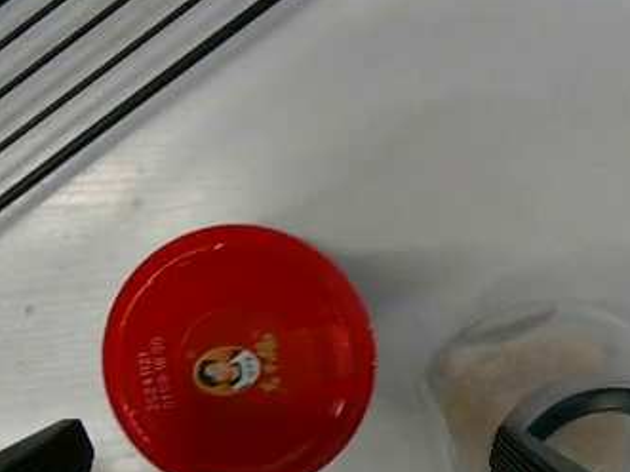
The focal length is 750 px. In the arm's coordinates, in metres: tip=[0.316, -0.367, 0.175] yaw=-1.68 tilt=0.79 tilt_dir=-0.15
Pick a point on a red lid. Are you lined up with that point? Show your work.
Red lid: at (238, 356)
Going straight down, the gripper lands at: (286, 411)
Offset right in the picture ~ -0.011 m
Offset up in the picture ~ 0.013 m
Picture right, in the arm's axes = (cos(yaw), sin(yaw)) = (cos(-1.68), sin(-1.68)) = (-0.109, -0.994)
Picture up, in the arm's axes = (-sin(yaw), cos(yaw)) = (0.994, -0.109)
Move = offset right * picture right + offset up * picture up = -0.011 * (-0.109, -0.994) + 0.013 * (0.994, -0.109) = (0.014, 0.010) m
Goal = tip + move = (0.316, -0.367) + (0.014, 0.010) = (0.330, -0.357) m
Distance to move = sqrt(0.014**2 + 0.010**2) = 0.017 m
Lined up (within 0.02 m)? 0.017 < 0.02, so yes
